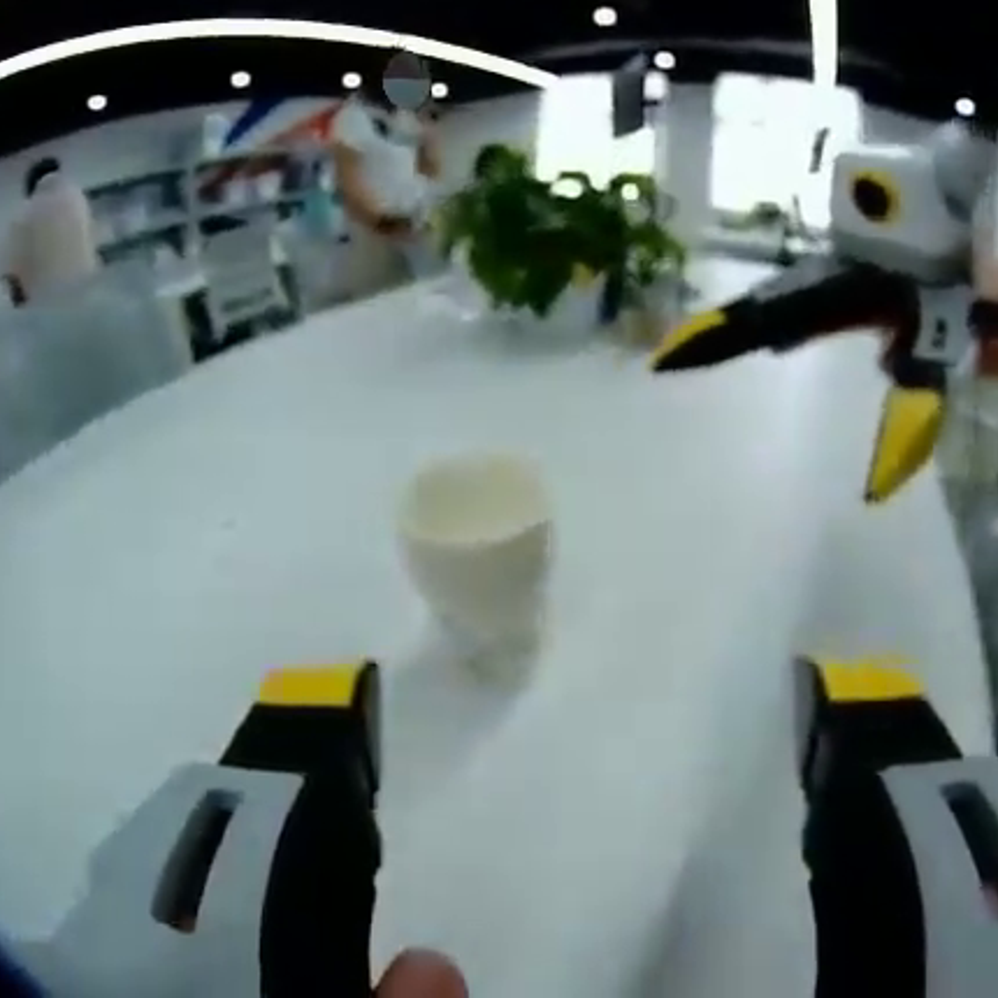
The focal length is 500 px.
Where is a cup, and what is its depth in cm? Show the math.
Position in the image: (474, 511)
Edge pixels: (407, 567), (548, 567)
Size in the image = 548 - 407 = 141 px
Physical size: about 6.7 cm
Distance from the camera = focal length * physical size / size in the image = 500 * 6.7 / 141 = 23.8 cm
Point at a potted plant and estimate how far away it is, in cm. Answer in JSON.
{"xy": [558, 244], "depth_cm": 66.3}
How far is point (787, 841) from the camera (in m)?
0.17
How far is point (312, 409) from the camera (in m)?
0.57
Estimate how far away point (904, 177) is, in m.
0.17
